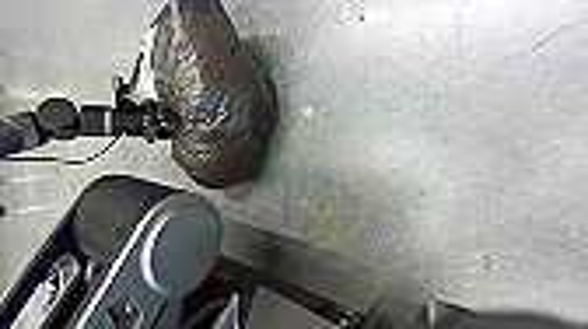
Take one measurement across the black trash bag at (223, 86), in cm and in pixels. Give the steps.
Physical size: about 16.7 cm
Opposite edges: (166, 102), (261, 77)
Apparent size = sqrt((261 - 166)^2 + (102 - 77)^2) = 98 px
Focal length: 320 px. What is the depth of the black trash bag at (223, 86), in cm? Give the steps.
Distance = focal length * physical size / apparent size = 320 * 16.7 / 98 = 54.5 cm
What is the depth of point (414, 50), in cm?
46.4
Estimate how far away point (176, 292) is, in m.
0.372
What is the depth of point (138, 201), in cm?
37.2
